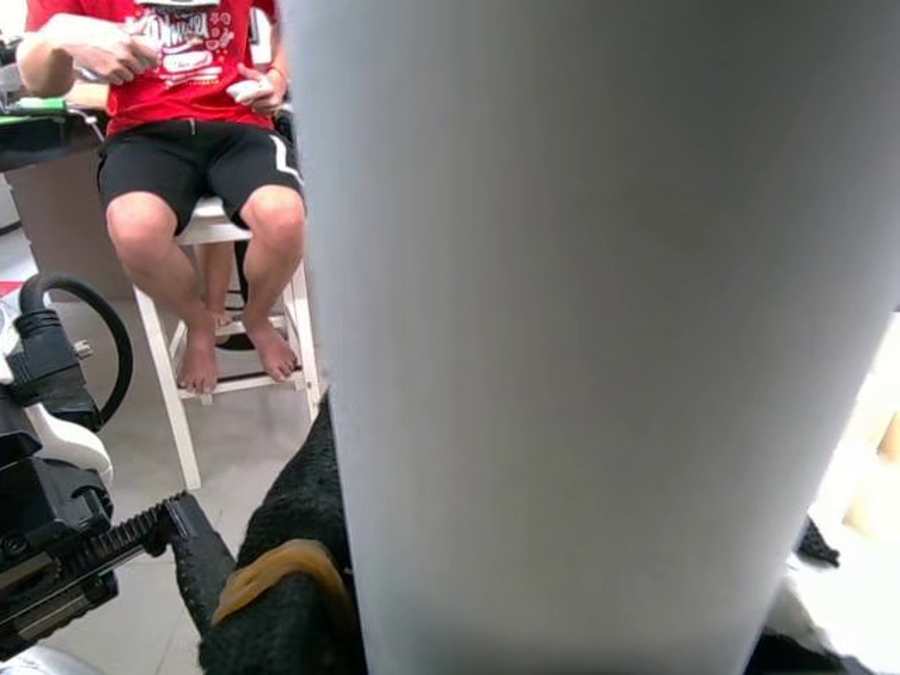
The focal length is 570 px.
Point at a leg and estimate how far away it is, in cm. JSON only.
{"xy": [589, 324], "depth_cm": 4.6}
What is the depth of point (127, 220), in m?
0.946
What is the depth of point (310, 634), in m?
0.064
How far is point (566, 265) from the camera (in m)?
0.045
